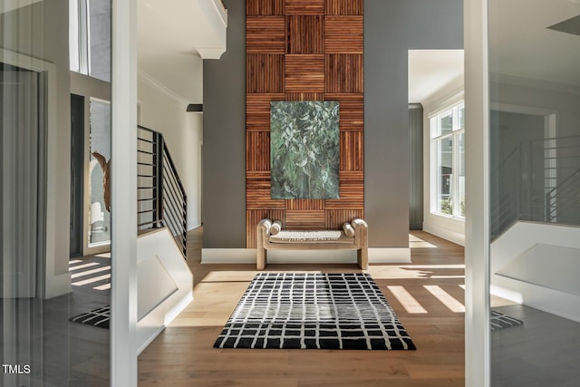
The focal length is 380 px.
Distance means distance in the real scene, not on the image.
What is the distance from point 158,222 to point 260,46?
325 centimetres

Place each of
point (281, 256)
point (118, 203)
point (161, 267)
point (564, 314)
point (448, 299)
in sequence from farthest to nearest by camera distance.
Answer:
point (281, 256)
point (448, 299)
point (161, 267)
point (118, 203)
point (564, 314)

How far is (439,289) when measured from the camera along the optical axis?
3.78 m

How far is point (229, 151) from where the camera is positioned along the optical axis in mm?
5211

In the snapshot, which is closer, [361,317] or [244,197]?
[361,317]

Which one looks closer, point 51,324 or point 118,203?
point 51,324

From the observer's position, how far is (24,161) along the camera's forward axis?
1073 mm

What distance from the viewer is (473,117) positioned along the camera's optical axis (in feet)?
5.03

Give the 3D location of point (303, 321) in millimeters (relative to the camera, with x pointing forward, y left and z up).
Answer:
(2883, -99, -963)

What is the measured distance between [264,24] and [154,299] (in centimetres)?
401

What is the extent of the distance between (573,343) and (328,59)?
4.70 meters

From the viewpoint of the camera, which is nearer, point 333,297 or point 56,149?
point 56,149

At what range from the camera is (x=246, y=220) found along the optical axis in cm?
522

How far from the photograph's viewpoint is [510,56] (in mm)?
1347

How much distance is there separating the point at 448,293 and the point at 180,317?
245cm

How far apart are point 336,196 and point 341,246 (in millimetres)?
813

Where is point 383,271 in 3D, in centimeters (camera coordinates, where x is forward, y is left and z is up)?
(464, -114, -95)

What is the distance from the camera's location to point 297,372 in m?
2.09

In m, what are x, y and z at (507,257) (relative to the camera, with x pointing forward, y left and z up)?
(1.35, -0.77, -0.23)

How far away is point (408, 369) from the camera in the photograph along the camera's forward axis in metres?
2.11

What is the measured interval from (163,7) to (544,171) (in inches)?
153

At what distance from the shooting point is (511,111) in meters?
1.35

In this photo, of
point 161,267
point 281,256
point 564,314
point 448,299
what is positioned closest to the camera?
point 564,314
